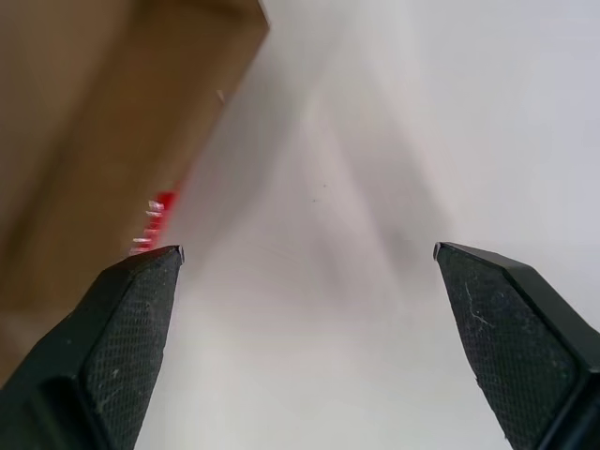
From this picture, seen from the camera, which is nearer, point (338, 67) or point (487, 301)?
point (487, 301)

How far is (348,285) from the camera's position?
13.0cm

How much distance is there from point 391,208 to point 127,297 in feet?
0.296

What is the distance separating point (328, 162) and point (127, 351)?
9.2 cm

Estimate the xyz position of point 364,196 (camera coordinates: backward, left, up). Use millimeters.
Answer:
(-131, -25, 10)

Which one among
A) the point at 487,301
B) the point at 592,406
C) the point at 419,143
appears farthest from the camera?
the point at 419,143

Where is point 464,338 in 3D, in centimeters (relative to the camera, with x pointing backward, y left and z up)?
(-8.8, -4.2, -2.8)

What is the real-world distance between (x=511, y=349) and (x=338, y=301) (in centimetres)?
6.6

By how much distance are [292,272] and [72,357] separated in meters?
0.086

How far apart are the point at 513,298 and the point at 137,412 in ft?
0.250

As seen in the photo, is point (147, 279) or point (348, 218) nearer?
point (147, 279)

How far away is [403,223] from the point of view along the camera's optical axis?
0.415 ft

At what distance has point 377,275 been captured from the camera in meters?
0.127

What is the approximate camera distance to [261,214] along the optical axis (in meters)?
0.139

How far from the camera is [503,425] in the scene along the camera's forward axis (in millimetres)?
72

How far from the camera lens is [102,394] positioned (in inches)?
2.33

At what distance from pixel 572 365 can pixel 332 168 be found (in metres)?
0.093

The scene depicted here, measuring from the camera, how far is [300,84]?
0.452 ft

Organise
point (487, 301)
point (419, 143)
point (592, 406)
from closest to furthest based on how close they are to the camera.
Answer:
point (592, 406) → point (487, 301) → point (419, 143)

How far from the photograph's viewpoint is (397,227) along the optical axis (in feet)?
0.416

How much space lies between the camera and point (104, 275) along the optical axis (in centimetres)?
7.4

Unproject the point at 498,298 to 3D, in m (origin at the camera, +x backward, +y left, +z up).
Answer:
(-0.074, -0.042, -0.015)

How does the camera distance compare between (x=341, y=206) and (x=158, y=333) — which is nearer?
(x=158, y=333)
